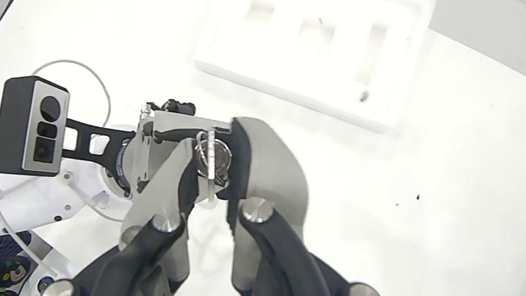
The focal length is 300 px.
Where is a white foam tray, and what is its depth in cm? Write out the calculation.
Location: (332, 41)
Edges: (213, 2), (415, 67)
Size in the image = √((415 − 213)² + (67 − 2)²) = 212 px
Physical size ≈ 31.4 cm
Depth = focal length × physical size ÷ size in the image = 300 × 31.4 ÷ 212 = 44.4 cm
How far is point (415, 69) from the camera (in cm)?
43.5
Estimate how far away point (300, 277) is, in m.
0.069
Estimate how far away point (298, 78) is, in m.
0.427
